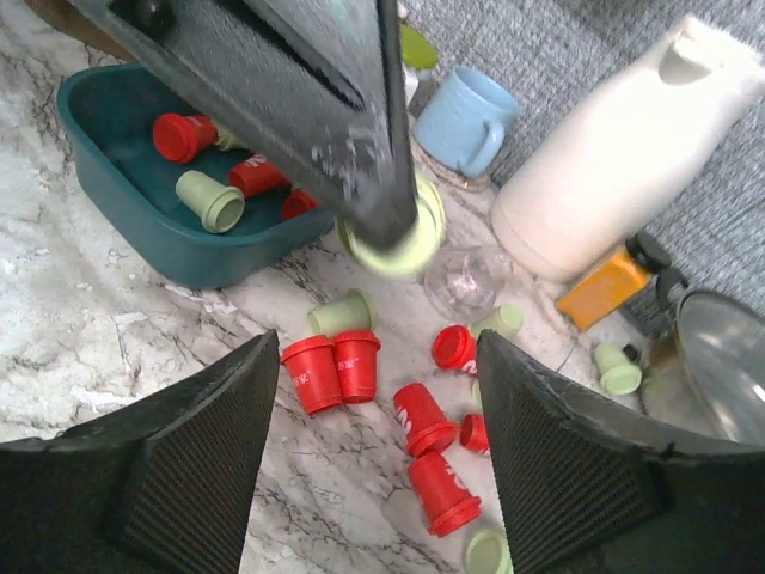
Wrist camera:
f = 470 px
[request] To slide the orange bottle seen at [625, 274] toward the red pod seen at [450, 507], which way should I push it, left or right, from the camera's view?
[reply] left
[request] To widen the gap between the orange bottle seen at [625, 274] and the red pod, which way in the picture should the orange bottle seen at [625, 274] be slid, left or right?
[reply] right
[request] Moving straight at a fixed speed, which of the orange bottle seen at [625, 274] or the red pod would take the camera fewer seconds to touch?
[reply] the red pod
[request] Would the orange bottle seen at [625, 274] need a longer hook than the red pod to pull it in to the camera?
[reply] yes
